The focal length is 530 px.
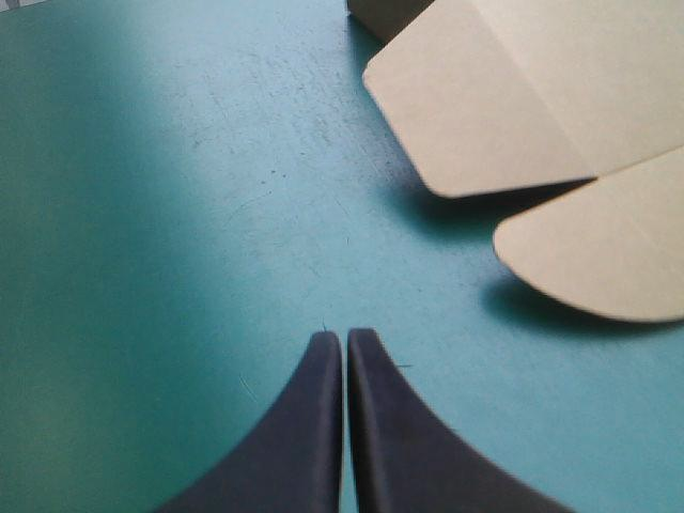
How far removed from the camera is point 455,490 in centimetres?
6.1

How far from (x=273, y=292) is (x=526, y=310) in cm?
15.5

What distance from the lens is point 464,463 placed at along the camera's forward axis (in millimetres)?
68

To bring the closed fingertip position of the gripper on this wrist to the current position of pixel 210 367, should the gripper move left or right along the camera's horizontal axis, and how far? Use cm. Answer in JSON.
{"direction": "left", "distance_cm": 7.5}

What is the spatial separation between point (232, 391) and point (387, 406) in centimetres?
23.0

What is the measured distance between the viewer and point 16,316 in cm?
34.1

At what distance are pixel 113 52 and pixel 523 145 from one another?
1.480 feet

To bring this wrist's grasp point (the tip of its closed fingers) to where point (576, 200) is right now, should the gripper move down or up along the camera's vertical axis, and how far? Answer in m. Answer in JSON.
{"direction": "up", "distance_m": 0.048}

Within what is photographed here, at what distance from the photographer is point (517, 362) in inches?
11.55

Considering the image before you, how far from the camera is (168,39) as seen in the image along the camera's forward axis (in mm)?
575

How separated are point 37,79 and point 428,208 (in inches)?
16.68

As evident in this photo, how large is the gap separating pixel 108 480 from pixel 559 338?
25.2 cm

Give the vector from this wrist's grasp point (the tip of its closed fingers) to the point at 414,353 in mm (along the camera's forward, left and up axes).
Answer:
(182, -42, -39)

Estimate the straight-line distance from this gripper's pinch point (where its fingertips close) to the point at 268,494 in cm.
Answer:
5.9

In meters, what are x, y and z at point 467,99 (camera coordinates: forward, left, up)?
(0.329, -0.081, 0.081)

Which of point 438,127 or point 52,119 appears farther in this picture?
point 52,119

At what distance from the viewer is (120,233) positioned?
0.384 m

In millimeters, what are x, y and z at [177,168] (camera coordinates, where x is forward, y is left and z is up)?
(428, 129, 50)

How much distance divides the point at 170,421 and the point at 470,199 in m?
0.243

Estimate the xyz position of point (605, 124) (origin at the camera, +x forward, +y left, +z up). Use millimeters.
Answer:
(309, -155, 61)

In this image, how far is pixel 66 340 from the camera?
326mm

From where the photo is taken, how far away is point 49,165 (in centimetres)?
44.3

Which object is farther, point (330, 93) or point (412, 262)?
point (330, 93)

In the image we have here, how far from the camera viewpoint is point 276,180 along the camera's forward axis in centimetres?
41.0

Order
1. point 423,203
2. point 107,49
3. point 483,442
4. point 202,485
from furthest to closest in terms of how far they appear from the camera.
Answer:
point 107,49
point 423,203
point 483,442
point 202,485

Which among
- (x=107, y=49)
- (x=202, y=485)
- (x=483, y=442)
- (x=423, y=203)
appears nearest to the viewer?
(x=202, y=485)

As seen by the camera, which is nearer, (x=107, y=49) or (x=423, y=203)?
(x=423, y=203)
